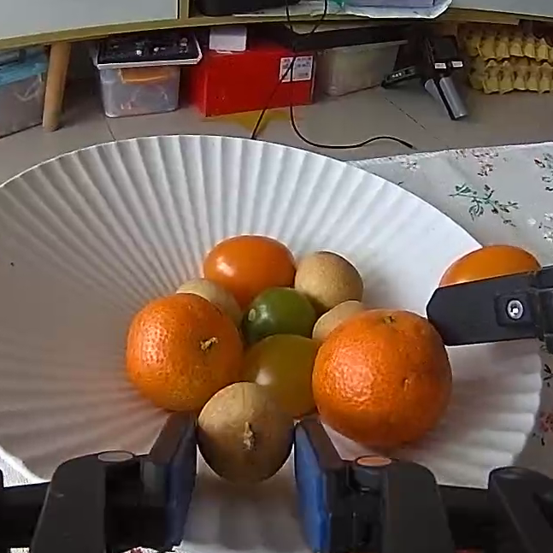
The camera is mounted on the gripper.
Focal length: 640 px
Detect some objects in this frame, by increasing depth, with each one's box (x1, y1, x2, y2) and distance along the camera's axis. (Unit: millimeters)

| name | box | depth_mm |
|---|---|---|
| green cherry tomato | [243, 334, 320, 418] | 199 |
| green cherry tomato | [244, 287, 318, 344] | 220 |
| red tomato | [203, 235, 295, 312] | 235 |
| clear plastic storage box | [98, 66, 180, 117] | 1107 |
| red cardboard box | [189, 43, 315, 116] | 1130 |
| clear plastic storage box | [316, 40, 403, 96] | 1211 |

